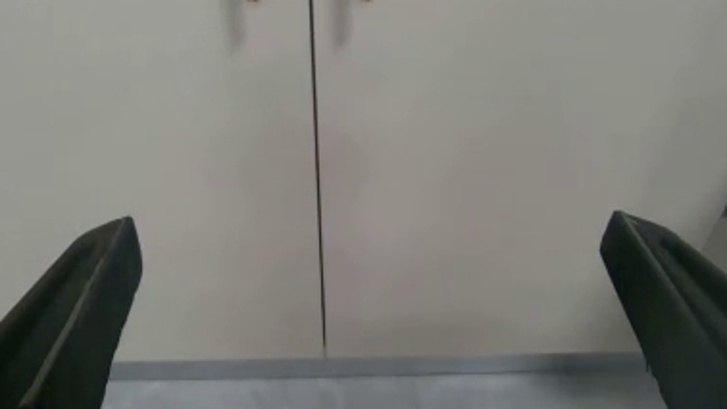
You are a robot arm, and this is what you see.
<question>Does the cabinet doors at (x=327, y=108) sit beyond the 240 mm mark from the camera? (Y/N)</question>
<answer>Y.</answer>
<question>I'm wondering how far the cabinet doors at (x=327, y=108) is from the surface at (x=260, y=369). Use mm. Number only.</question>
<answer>438</answer>
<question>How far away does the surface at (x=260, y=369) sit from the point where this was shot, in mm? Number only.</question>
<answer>832</answer>
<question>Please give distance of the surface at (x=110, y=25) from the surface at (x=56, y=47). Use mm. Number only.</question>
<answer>50</answer>
